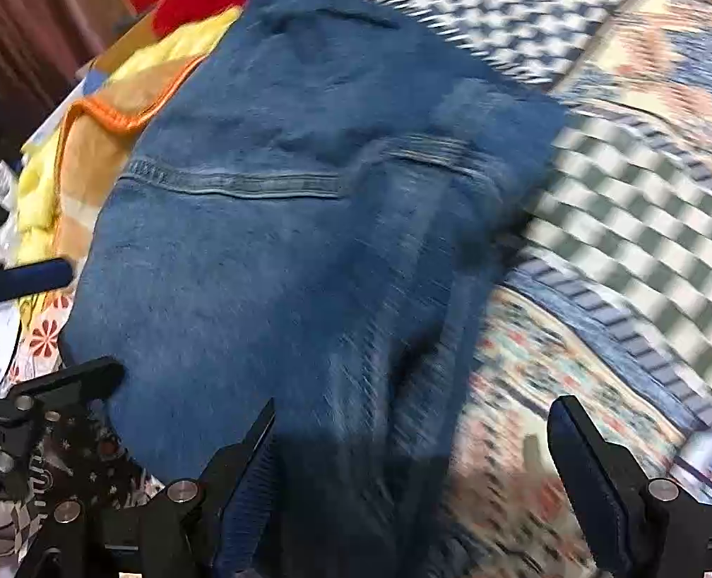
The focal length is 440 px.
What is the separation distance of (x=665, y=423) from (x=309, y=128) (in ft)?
0.620

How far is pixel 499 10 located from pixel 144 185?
286 millimetres

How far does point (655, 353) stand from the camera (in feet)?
0.458

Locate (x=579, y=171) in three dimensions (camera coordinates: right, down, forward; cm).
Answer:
(10.8, -5.9, 18.7)

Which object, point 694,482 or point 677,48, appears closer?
point 694,482

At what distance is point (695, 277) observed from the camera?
0.146 m

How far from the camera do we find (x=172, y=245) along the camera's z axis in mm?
181

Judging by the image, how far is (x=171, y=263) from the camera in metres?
0.175

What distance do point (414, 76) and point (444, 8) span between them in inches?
7.36

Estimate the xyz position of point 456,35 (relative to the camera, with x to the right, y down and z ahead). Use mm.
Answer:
(71, -196, 286)

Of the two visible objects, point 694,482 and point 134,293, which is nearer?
point 694,482

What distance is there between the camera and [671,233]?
158 mm

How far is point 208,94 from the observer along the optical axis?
0.708 ft

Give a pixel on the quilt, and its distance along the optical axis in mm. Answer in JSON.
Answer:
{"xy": [700, 250], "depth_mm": 149}

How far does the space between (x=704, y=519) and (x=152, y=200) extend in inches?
9.54

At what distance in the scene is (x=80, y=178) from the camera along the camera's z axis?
0.885 ft

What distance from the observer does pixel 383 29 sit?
18.6 centimetres

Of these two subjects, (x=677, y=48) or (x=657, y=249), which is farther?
(x=677, y=48)
